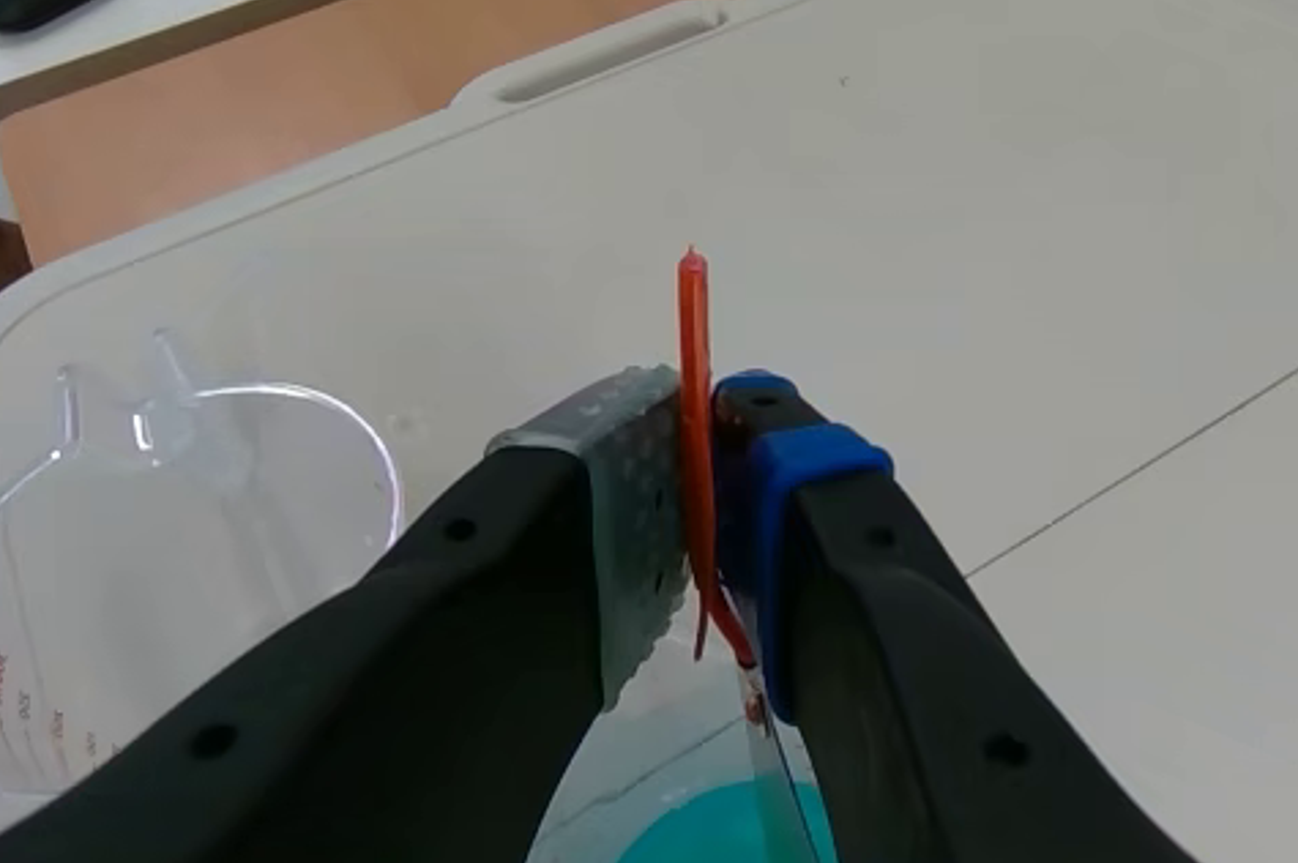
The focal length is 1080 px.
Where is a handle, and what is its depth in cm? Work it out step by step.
Pixel: (621, 45)
Edge pixels: (458, 106), (727, 5)
Apparent span = √((727 − 458)² + (106 − 5)²) = 287 px
Physical span ≈ 12.3 cm
Depth = focal length × physical span / apparent span = 1080 × 12.3 / 287 = 46.3 cm
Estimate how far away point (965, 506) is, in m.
0.32
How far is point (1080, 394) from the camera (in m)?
0.34
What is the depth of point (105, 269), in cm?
36.7
